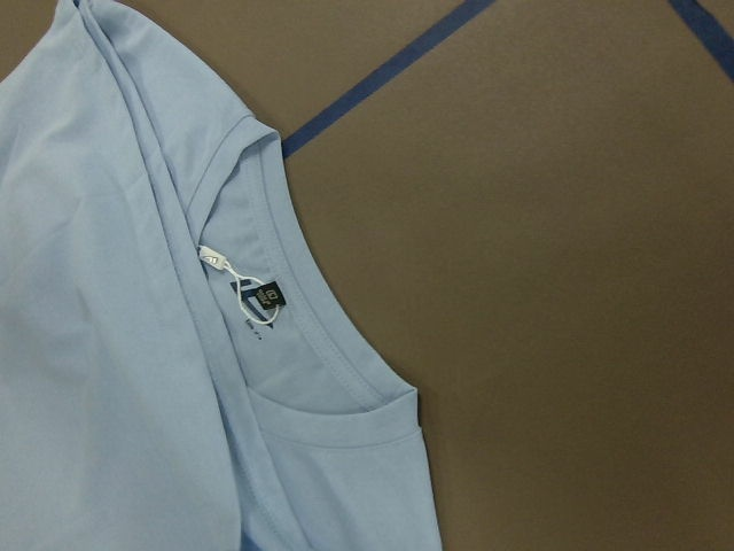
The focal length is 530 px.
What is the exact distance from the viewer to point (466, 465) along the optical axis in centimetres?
24.9

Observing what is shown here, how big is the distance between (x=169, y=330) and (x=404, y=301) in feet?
0.49

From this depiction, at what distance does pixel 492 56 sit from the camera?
0.26 m

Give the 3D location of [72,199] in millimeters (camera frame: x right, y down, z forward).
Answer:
(-197, -50, 353)

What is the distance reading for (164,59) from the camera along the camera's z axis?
32.6 cm

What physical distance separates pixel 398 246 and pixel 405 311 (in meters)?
0.03

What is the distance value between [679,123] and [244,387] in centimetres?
24.8

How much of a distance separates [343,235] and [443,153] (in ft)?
0.22

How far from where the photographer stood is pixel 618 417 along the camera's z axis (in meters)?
0.23

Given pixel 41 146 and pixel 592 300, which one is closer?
pixel 592 300

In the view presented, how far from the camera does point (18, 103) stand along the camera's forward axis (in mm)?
380

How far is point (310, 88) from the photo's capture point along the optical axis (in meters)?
0.29

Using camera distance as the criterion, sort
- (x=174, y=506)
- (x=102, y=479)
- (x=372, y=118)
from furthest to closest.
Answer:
(x=102, y=479) → (x=174, y=506) → (x=372, y=118)

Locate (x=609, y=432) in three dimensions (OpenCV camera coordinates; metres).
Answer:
(0.104, 0.068, 0.228)

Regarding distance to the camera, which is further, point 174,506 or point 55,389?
point 55,389

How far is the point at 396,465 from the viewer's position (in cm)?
26.0

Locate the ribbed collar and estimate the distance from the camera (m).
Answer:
(334,421), 0.274 m

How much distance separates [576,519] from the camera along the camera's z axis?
23.1cm
